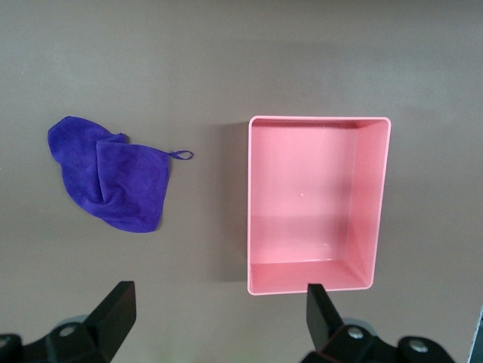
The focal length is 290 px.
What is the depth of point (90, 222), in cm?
57.8
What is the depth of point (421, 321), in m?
0.698
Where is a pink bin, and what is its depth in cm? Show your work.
Location: (318, 168)
Endpoints: (248, 205), (380, 206)
Span in pixels = √((380 - 248)² + (206 - 205)²) = 132 px
True span ≈ 24.6 cm
Depth = focal length · true span / span in pixels = 290 · 24.6 / 132 = 54.0 cm
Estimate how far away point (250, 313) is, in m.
0.652
